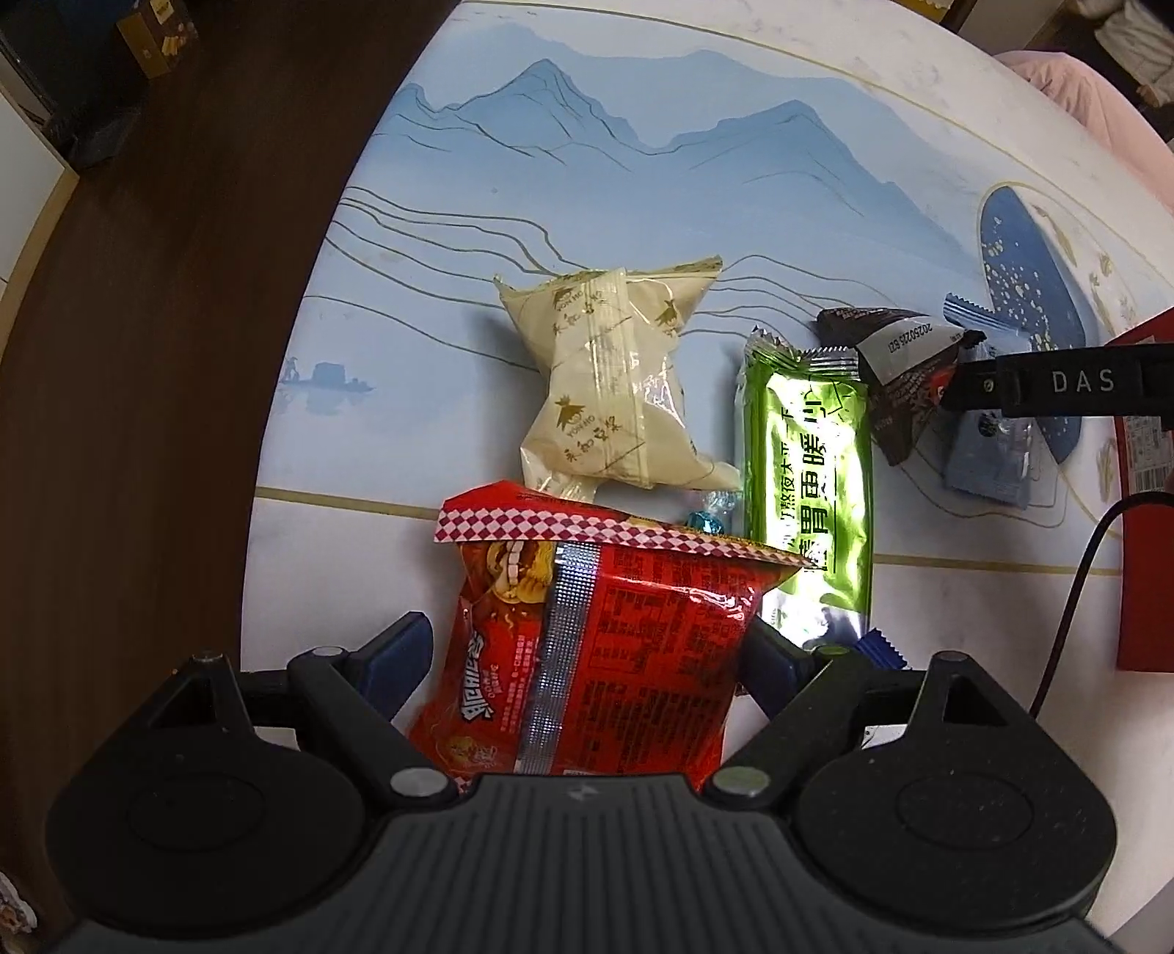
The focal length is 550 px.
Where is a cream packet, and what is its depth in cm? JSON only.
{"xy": [605, 332], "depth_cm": 14.0}
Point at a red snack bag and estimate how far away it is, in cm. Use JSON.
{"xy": [601, 627], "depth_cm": 12.8}
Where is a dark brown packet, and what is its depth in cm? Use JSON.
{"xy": [907, 349], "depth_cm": 16.4}
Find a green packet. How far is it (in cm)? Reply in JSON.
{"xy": [805, 448], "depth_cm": 16.7}
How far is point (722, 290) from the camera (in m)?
0.197
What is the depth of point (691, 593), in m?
0.130
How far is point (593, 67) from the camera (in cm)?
21.5
